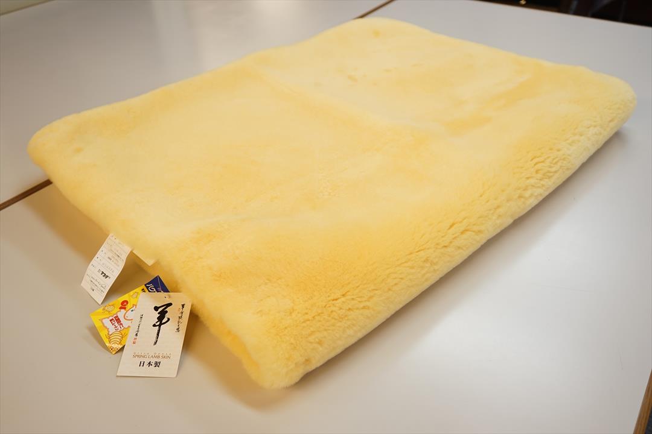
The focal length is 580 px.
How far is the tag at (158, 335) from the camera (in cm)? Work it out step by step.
Edges: (163, 293), (146, 377)
Actual size ~ 8.3 cm
Size in the image = sqrt((163 - 146)**2 + (377 - 293)**2) = 86 px
Distance from the camera = focal length * actual size / size in the image = 580 * 8.3 / 86 = 56.0 cm
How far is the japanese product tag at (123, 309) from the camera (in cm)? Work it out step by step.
Edges: (99, 335), (169, 289)
Actual size ~ 8.4 cm
Size in the image = sqrt((169 - 99)**2 + (335 - 289)**2) = 84 px
Distance from the camera = focal length * actual size / size in the image = 580 * 8.4 / 84 = 58.0 cm
